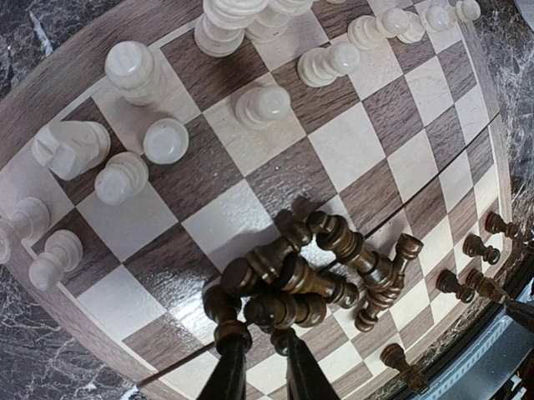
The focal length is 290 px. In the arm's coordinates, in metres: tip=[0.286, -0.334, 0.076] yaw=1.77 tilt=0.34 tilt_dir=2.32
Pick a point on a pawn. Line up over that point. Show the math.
Pawn: at (123, 178)
Where the gripper would land: (257, 333)
Gap right in the image ~ -0.038 m
Gap up in the image ~ 0.064 m
Image right, in the arm's axes = (cos(yaw), sin(yaw)) = (cos(1.77), sin(1.77)) = (-0.198, 0.980)
Image up, in the arm's axes = (-sin(yaw), cos(yaw)) = (-0.980, -0.198)
Move = gap right * image right + gap up * image up = -0.038 * (-0.198, 0.980) + 0.064 * (-0.980, -0.198) = (-0.055, -0.050) m
Target = tip + move = (0.286, -0.334) + (-0.055, -0.050) = (0.231, -0.384) m
Length of the move = sqrt((-0.055)**2 + (-0.050)**2) = 0.074 m
Lined up before the move (within 0.02 m)? 0.074 >= 0.02, so no
